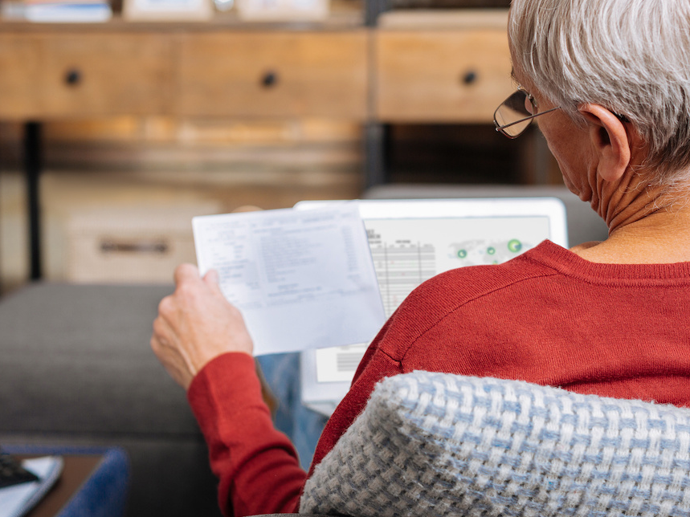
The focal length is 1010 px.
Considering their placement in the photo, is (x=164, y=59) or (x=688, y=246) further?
(x=164, y=59)

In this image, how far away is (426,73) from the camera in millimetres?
2537

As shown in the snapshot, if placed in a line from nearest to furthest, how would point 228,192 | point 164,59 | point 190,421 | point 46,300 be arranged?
point 190,421
point 46,300
point 164,59
point 228,192

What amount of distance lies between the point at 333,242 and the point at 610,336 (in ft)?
1.37

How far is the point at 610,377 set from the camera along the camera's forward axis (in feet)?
2.14

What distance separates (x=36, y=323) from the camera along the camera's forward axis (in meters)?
1.85

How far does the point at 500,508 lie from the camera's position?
58 cm

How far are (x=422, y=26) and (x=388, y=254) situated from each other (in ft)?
4.92

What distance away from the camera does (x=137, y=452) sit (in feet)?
5.58

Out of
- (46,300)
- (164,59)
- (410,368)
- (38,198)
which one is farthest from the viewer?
(38,198)

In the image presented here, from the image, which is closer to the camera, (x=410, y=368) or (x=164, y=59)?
(x=410, y=368)

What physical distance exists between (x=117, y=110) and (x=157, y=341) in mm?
1764

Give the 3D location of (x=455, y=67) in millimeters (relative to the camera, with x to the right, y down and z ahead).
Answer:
(278, -484, 2534)

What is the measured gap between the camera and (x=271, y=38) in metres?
2.55

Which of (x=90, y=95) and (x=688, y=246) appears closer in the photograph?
(x=688, y=246)

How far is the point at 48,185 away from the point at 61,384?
4.69m

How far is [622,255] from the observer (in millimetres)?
707

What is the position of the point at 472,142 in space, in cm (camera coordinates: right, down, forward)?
(84, -77, 664)

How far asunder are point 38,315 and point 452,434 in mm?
1504

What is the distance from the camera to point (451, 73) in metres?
2.54

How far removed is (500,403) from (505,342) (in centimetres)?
10

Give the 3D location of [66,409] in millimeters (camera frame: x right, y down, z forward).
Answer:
(-467, 252, 1700)

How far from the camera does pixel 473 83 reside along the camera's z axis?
2538mm
